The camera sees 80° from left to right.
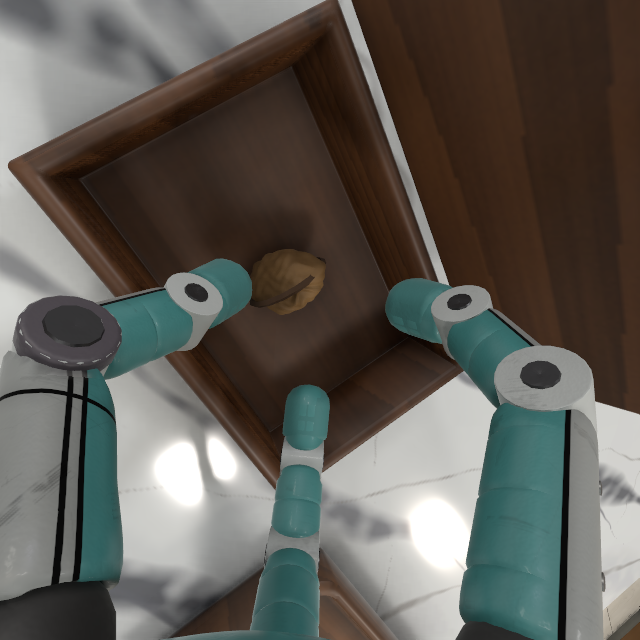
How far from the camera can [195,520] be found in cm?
21.9

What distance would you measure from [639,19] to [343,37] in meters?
0.079

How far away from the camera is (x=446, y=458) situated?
0.915 ft

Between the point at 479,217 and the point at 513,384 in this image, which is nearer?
the point at 513,384

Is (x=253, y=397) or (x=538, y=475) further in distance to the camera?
(x=253, y=397)

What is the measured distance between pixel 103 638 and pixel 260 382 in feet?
0.508

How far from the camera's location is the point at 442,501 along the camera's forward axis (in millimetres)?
293

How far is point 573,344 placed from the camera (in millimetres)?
136

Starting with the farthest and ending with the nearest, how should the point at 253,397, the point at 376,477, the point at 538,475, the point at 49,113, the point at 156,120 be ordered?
the point at 376,477 → the point at 253,397 → the point at 49,113 → the point at 156,120 → the point at 538,475

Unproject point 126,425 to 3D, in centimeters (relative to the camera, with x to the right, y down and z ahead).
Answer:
(-9.5, 5.2, 18.7)

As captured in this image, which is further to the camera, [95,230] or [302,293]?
[302,293]

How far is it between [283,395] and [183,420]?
5.3 centimetres

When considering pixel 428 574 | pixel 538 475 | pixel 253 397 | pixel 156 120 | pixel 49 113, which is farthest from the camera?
pixel 428 574

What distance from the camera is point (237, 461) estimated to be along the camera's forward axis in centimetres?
21.6

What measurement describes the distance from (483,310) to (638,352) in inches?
2.91

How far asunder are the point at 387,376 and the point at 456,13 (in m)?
0.150

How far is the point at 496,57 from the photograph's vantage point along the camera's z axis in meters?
0.098

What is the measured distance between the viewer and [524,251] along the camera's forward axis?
12.7cm

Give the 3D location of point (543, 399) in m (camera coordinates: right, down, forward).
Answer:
(0.036, 0.013, 0.062)

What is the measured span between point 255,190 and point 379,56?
0.071 meters

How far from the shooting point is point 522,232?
124 mm

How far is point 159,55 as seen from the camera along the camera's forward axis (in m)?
0.147

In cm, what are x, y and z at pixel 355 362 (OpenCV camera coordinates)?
(2.0, 2.4, 21.4)
